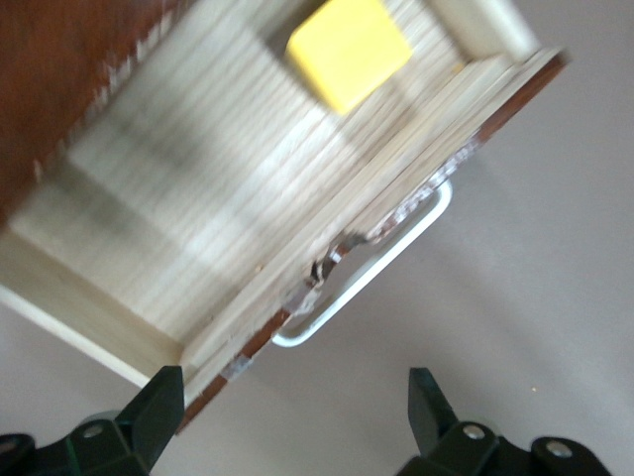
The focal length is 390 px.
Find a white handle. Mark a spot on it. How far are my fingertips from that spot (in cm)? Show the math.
Where the fingertips would meet: at (296, 387), depth ≈ 16.4 cm
White handle: at (300, 334), depth ≈ 27.5 cm
Forward = object depth − fingertip depth = 27.5 − 16.4 = 11.1 cm
Right of the fingertips ≈ -0.4 cm
Down from the fingertips ≈ 0.4 cm
Total distance = √(forward² + right² + down²) = √(11.1² + (-0.4)² + 0.4²) = 11.1 cm
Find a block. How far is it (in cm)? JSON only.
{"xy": [349, 47], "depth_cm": 20.3}
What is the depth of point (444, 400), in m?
0.12
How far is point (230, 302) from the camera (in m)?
0.29
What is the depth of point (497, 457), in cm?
9.8
